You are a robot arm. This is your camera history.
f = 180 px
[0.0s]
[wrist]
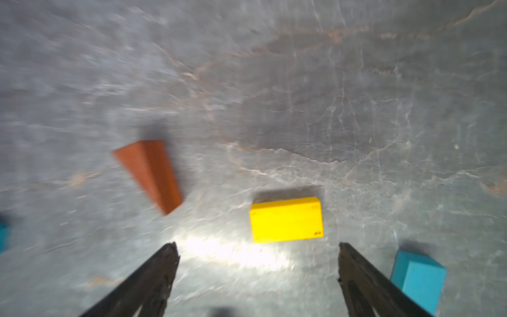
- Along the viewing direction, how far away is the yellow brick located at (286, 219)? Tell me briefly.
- 0.148 m, roughly.
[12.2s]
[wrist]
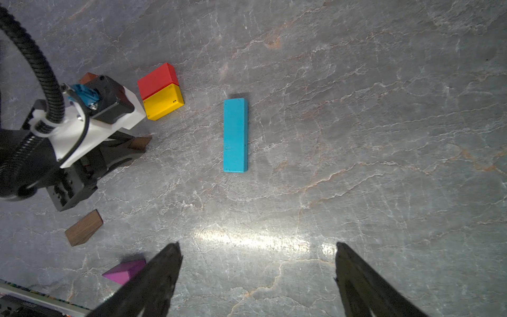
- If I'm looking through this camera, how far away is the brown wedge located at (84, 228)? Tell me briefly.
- Approximately 0.307 m.
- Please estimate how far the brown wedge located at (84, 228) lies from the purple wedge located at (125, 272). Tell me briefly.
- Around 0.119 m, point to point.
